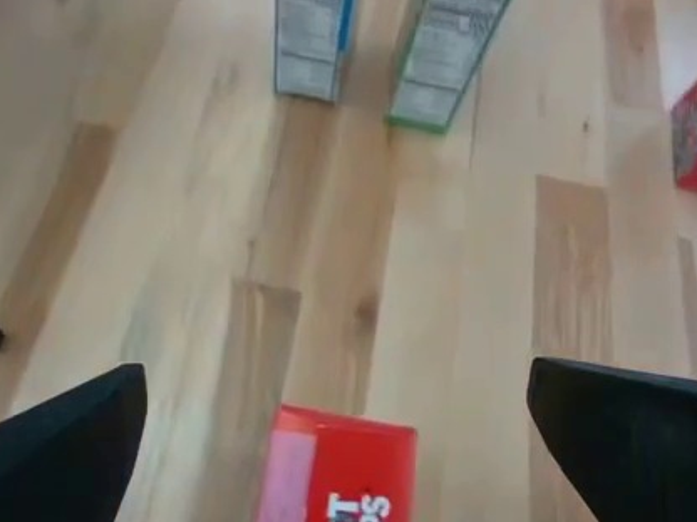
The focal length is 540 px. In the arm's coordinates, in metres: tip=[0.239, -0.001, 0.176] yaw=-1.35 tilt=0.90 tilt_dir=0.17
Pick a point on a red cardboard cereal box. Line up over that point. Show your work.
Red cardboard cereal box: pixel (335, 502)
Spot straight below the gripper: (302, 474)
Offset right in the image ≈ 0.010 m
Offset up in the image ≈ -0.008 m
Image right, in the arm's axes = (cos(yaw), sin(yaw)) = (cos(-1.35), sin(-1.35)) = (0.219, -0.976)
Image up, in the arm's axes = (-sin(yaw), cos(yaw)) = (0.976, 0.219)
Move = offset right × image right + offset up × image up = 0.010 × (0.219, -0.976) + (-0.008) × (0.976, 0.219) = (-0.006, -0.012) m
Goal = tip + move = (0.239, -0.001) + (-0.006, -0.012) = (0.233, -0.013) m
Distance to move = √((-0.006)² + (-0.012)²) = 0.013 m
Lined up before the move (within 0.02 m)? 0.013 < 0.02, so yes
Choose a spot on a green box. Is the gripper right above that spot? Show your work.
Green box: pixel (454, 14)
Spot straight below the gripper: (302, 474)
Offset right in the image ≈ 0.082 m
Offset up in the image ≈ 0.234 m
Image right, in the arm's axes = (cos(yaw), sin(yaw)) = (cos(-1.35), sin(-1.35)) = (0.219, -0.976)
Image up, in the arm's axes = (-sin(yaw), cos(yaw)) = (0.976, 0.219)
Move = offset right × image right + offset up × image up = 0.082 × (0.219, -0.976) + 0.234 × (0.976, 0.219) = (0.246, -0.029) m
Goal = tip + move = (0.239, -0.001) + (0.246, -0.029) = (0.485, -0.030) m
Distance to move = √(0.246² + (-0.029)²) = 0.248 m
Lined up (within 0.02 m)? 0.248 ≥ 0.02, so no
